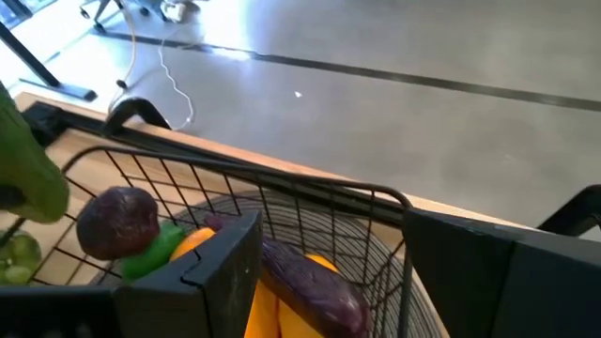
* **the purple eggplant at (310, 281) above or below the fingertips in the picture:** below
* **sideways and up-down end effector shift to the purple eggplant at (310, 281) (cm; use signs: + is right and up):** [-0.8, -9.3]
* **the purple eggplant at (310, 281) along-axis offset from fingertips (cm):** 7.7
